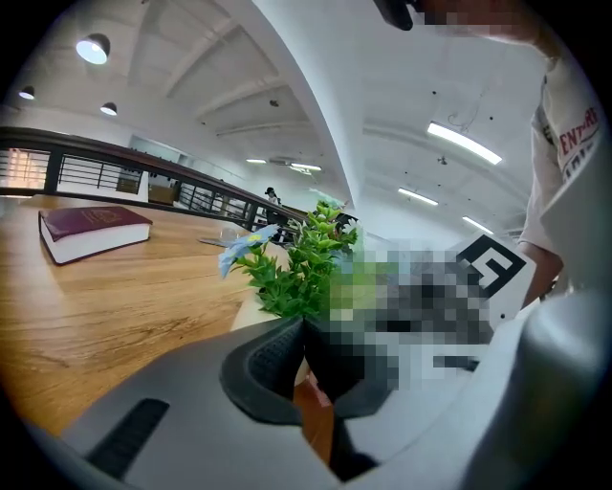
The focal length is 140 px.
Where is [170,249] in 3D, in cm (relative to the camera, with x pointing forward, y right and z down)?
(25.2, -29.3, 0.8)

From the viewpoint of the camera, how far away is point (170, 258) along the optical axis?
0.222m

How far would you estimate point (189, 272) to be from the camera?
218mm

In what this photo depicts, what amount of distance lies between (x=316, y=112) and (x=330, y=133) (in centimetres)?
37.5

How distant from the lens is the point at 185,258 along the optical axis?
250 mm

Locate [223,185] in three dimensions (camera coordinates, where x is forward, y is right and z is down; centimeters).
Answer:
(78.1, -49.3, -37.1)

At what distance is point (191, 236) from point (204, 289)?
0.869 feet

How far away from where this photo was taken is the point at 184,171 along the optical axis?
1.781ft

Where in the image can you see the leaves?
(304,269)

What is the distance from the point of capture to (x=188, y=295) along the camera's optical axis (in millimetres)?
169

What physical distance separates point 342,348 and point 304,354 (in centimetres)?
4.9

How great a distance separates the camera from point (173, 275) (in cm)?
18.8

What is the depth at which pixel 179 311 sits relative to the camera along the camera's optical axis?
136 mm

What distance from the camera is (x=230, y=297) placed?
211mm

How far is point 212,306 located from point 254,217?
3.531 feet

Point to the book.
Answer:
(92, 231)
